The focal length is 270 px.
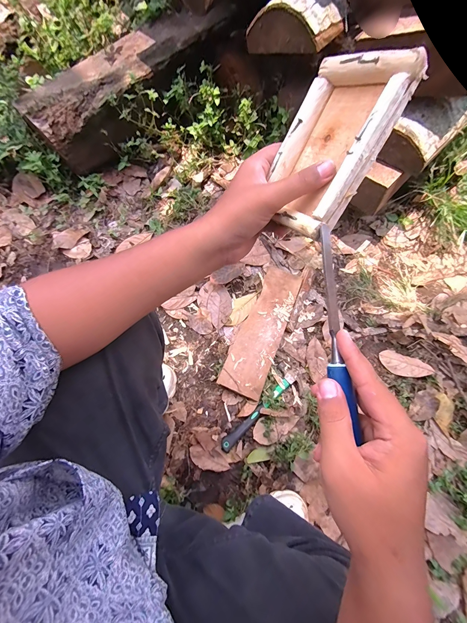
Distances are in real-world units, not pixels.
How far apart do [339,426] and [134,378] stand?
24.9cm

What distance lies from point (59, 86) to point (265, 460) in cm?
121.8

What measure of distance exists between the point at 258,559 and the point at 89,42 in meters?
1.344

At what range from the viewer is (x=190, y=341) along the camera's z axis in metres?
0.784

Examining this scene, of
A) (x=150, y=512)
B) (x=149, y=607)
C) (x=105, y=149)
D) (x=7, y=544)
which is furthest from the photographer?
(x=105, y=149)

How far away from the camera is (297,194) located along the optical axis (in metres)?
0.252

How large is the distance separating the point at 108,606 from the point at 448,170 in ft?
4.040

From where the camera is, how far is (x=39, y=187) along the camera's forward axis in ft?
2.983

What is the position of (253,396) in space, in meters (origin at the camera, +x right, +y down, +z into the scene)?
(0.051, 0.216, 0.693)

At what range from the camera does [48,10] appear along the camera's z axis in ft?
3.228

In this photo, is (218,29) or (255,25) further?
(218,29)

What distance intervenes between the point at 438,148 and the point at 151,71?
0.842 metres

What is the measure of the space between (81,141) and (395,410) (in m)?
1.022

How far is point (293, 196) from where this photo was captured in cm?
25.3

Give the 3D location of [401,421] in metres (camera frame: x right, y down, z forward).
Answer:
(0.115, 0.075, 0.185)

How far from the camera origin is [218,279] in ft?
2.658

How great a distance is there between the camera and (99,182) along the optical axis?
2.982 feet

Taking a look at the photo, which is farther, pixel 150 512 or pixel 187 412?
pixel 187 412

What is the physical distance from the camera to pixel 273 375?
0.733 metres

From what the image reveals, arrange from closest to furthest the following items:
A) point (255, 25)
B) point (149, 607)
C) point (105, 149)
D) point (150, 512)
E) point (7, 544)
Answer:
point (7, 544) < point (149, 607) < point (150, 512) < point (255, 25) < point (105, 149)

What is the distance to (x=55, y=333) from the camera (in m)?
0.262

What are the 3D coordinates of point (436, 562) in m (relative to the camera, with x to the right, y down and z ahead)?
(0.453, 0.558, 0.604)
